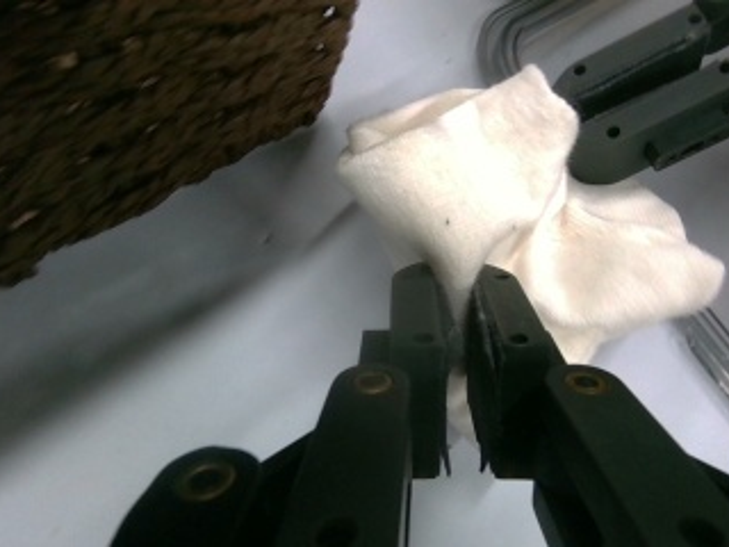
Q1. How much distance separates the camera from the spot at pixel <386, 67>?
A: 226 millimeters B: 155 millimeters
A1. B: 155 millimeters

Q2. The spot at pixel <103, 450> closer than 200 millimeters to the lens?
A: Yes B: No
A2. A: Yes

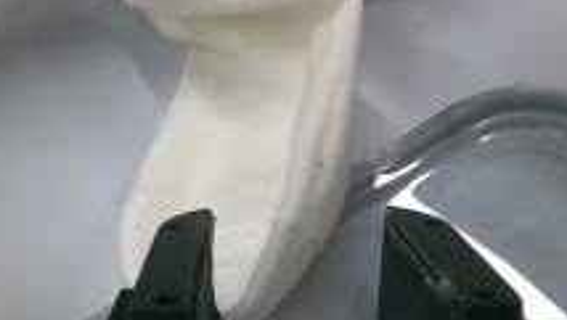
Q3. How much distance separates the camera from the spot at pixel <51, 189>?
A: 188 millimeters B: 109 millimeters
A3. A: 188 millimeters

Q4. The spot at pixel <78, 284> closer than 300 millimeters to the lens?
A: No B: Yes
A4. B: Yes

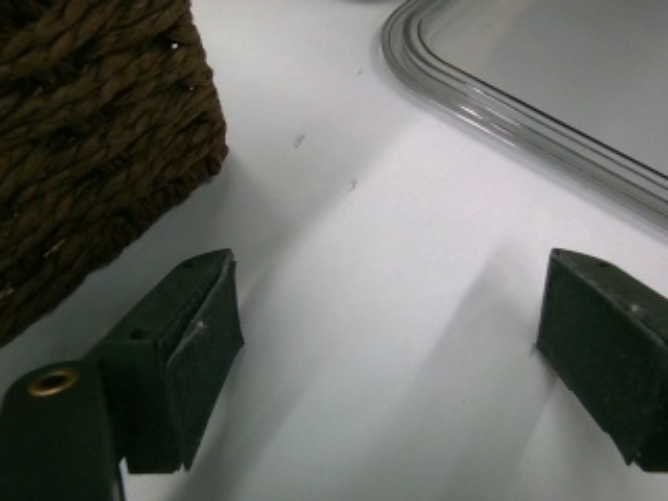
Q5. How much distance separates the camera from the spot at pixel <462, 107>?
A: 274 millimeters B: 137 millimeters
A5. B: 137 millimeters

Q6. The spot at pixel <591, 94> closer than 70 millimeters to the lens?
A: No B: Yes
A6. A: No

